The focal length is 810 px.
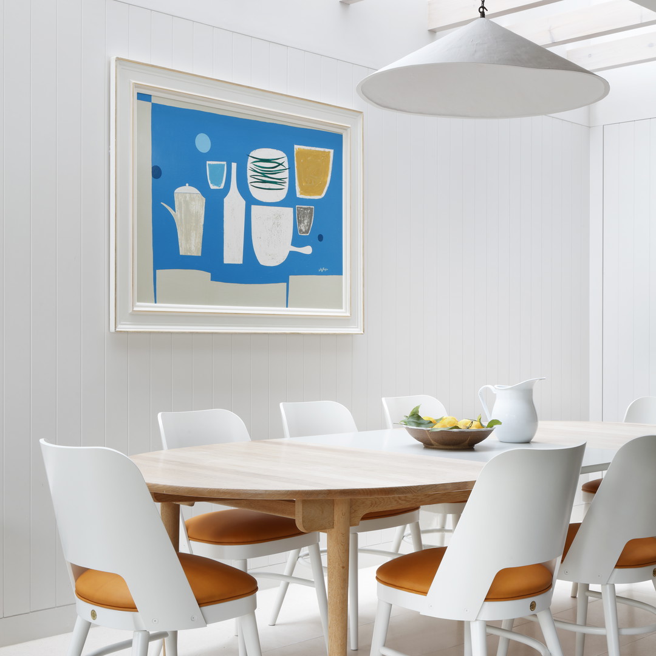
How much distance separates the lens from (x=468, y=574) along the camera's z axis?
185 centimetres

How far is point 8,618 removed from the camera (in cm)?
297

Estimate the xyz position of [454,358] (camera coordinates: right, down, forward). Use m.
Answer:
(0.70, 0.17, 4.52)

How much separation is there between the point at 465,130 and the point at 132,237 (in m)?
2.20

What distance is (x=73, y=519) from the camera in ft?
6.08

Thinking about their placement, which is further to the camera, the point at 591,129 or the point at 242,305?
the point at 591,129

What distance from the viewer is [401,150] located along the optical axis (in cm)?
429

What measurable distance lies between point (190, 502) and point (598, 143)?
163 inches

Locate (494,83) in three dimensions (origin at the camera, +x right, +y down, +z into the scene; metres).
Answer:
(0.52, -0.77, 2.57)

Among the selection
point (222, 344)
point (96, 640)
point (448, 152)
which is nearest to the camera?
point (96, 640)

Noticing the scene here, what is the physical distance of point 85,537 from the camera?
184 cm

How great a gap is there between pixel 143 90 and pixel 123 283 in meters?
0.80

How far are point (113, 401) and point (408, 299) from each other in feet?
5.66

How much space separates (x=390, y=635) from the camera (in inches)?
120

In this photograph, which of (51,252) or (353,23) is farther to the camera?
(353,23)

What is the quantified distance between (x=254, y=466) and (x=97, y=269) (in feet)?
4.47

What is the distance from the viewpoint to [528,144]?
497cm

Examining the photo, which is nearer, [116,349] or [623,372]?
[116,349]

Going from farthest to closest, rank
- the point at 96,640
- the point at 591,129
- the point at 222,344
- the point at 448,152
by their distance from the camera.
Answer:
the point at 591,129, the point at 448,152, the point at 222,344, the point at 96,640

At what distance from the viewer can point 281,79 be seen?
12.5 ft

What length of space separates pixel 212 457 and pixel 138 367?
3.29 ft

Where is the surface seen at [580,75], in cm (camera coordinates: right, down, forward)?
(76, -76, 245)

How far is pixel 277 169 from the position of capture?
3.75 m
